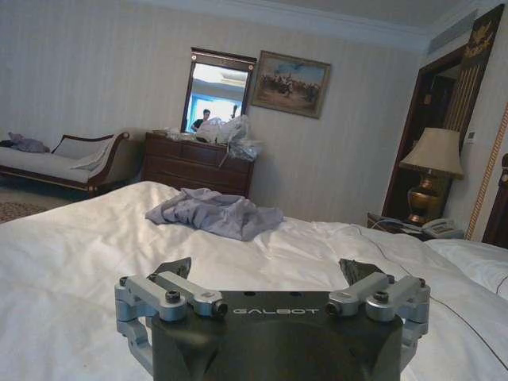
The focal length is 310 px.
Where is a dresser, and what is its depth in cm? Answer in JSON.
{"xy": [178, 164], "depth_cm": 322.5}
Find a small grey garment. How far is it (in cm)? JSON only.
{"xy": [230, 216], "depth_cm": 124.1}
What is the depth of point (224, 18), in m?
3.480
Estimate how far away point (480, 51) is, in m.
2.334
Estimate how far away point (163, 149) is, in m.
3.211
